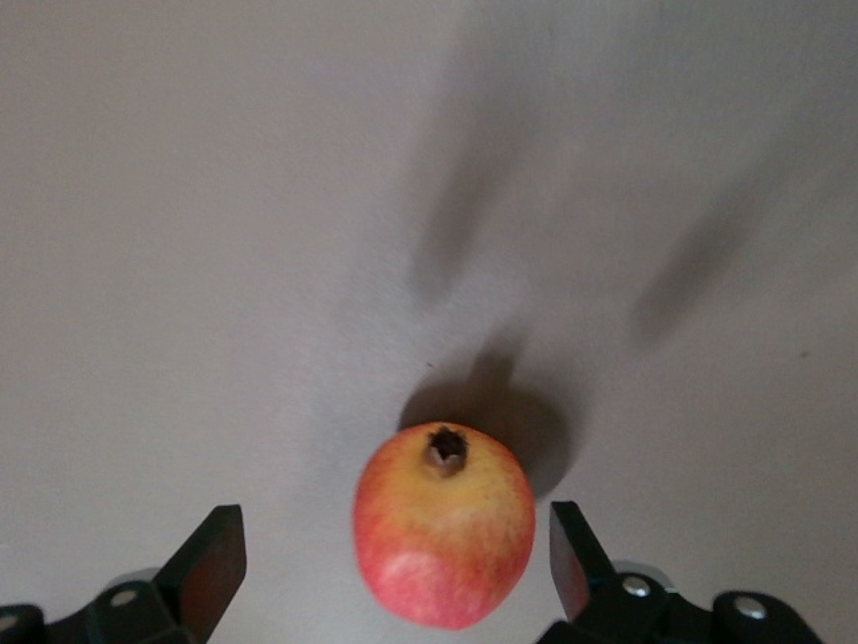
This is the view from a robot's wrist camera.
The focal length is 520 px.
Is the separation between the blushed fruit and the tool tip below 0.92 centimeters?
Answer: no
